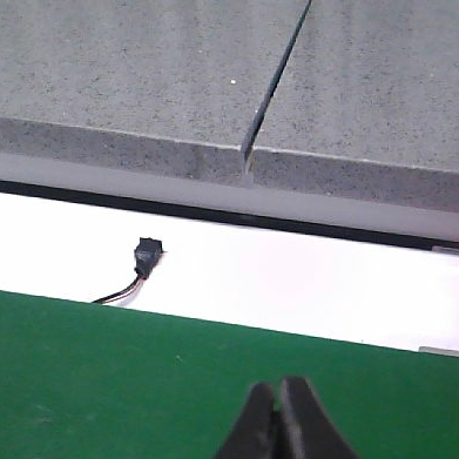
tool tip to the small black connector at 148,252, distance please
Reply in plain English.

The straight-line distance between the gripper tips and the small black connector at 148,252 is 41.3 centimetres.

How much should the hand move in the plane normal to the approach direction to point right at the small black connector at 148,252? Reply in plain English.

The in-plane displacement from the gripper axis to the small black connector at 148,252 amounts to 11.6 centimetres left and 9.6 centimetres down.

